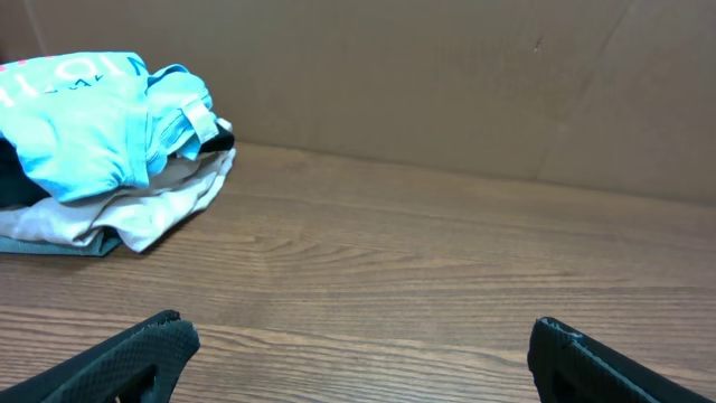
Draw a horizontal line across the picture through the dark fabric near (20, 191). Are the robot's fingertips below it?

Yes.

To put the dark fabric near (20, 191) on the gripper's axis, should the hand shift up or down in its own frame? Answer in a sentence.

To aim directly at the dark fabric near (20, 191), the end effector must shift, in its own frame, down.

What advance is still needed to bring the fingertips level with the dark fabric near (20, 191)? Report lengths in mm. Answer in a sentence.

Along the gripper's pointing direction, the dark fabric near (20, 191) lies ahead of the fingertips by 191 mm.

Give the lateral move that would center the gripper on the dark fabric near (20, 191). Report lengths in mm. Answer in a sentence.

The side-to-side move that centers the gripper on the dark fabric near (20, 191) is 271 mm left.

